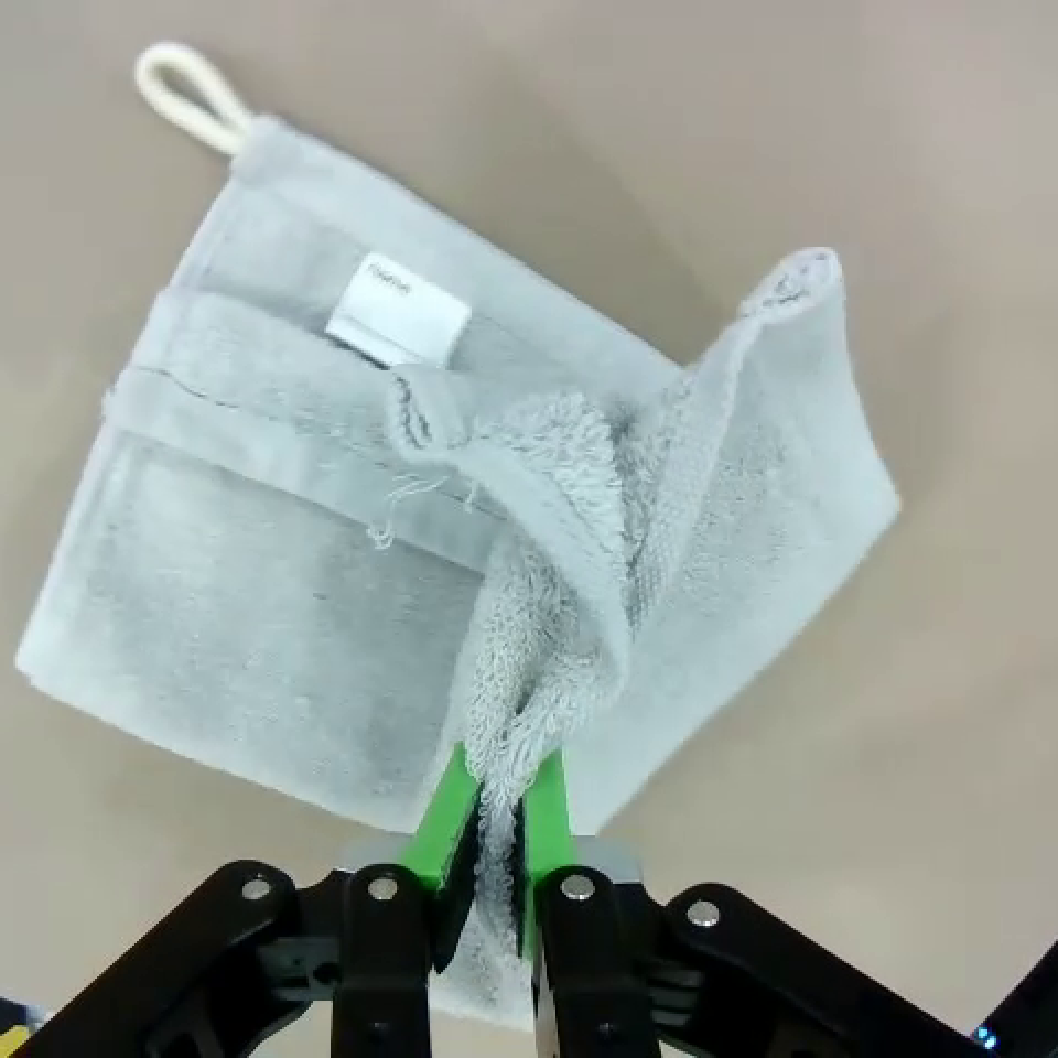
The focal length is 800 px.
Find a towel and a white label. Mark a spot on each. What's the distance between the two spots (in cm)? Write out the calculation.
Towel: at (258, 574), depth ≈ 21.8 cm
White label: at (397, 318), depth ≈ 20.0 cm
Difference in the image plane ≈ 7.9 cm
Depth difference = 21.8 - 20.0 = 1.8 cm
Total distance = sqrt(difference in the image plane^2 + depth difference^2) = sqrt(7.9^2 + 1.8^2) = 8.1 cm
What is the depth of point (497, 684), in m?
0.137
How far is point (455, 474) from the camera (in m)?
0.216
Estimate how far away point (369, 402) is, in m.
0.206
